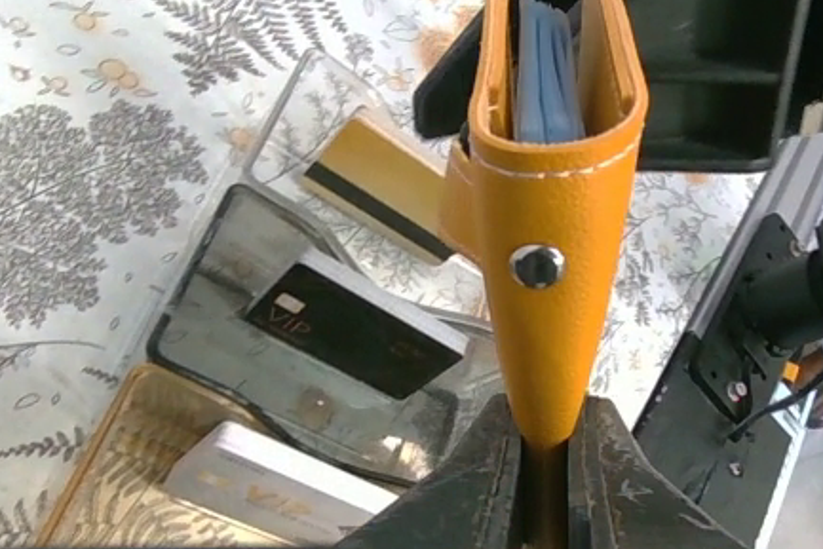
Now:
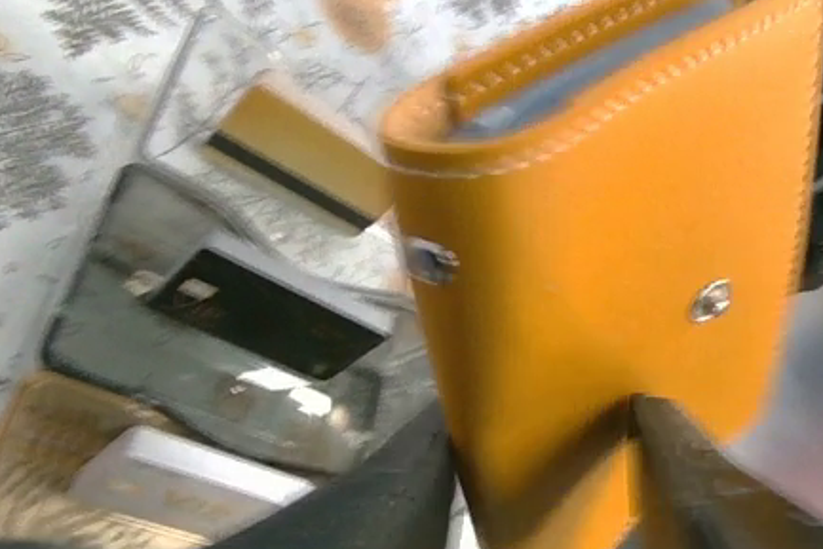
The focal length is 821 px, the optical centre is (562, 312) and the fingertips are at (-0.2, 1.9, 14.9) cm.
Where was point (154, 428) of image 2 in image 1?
[243, 424]
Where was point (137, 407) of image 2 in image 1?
[228, 403]
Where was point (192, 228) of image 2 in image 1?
[289, 248]
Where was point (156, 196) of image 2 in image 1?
[259, 216]
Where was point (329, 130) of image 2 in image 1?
[418, 161]
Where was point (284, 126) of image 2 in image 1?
[376, 158]
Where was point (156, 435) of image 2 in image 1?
[245, 431]
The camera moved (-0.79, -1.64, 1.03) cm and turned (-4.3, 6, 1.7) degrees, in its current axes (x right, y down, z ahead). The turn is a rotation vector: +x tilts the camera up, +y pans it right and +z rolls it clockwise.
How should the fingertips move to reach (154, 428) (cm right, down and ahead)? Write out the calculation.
In image 1: (243, 424)
Lens distortion: small
Without the rotation = (243, 424) rotated by (4.3, -6, -1.7) degrees = (145, 377)
Parallax in y = 377 - 428 = -51 px
Pixels from centre = 377 - 312 = 65 px
Depth = (focal length * move down - pixels from centre * move ahead) / parallax = (821 * (-1.64) - 65 * 1.03) / (-51) = (-1346.44 - 66.95) / (-51) = -1413.39 / (-51) = 27.7 cm
Right of the camera: about -13.9 cm
Down from the camera: about 4.0 cm
Offset = (right, down, depth) - fingertips = (-13.9, 4.0, 27.7) - (-0.2, 1.9, 14.9) = (-13.7, 2.1, 12.8) cm
Between the fingers? no
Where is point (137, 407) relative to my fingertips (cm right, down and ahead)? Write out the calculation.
In image 1: (228, 403)
Lens distortion: small
Without the rotation = (228, 403) rotated by (4.3, -6, -1.7) degrees = (127, 356)
Parallax in y = 356 - 407 = -51 px
Pixels from centre = 356 - 312 = 44 px
Depth = (focal length * move down - pixels from centre * move ahead) / parallax = (821 * (-1.64) - 44 * 1.03) / (-51) = (-1346.44 - 45.32) / (-51) = -1391.76 / (-51) = 27.3 cm
Right of the camera: about -14.3 cm
Down from the camera: about 3.2 cm
Offset = (right, down, depth) - fingertips = (-14.3, 3.2, 27.3) - (-0.2, 1.9, 14.9) = (-14.1, 1.3, 12.4) cm
Between the fingers? no
